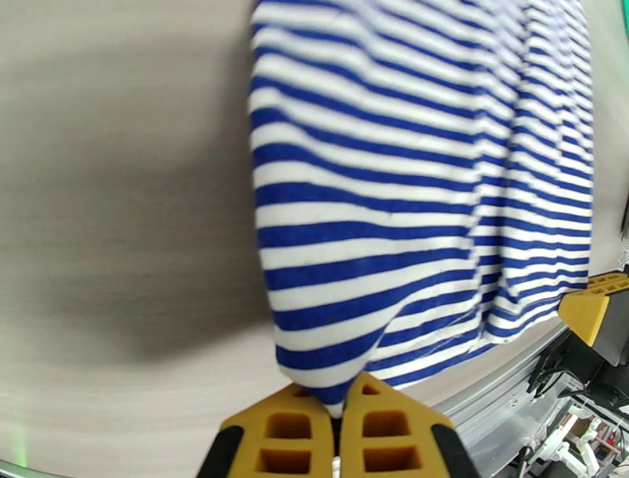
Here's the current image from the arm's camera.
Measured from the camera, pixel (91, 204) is 0.073 metres away.
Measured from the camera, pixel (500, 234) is 0.145 metres away.
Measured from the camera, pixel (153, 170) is 0.079 metres away.
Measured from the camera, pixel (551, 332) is 0.288 metres away.
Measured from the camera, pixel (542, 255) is 0.160 metres away.
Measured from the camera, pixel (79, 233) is 0.073 metres away.
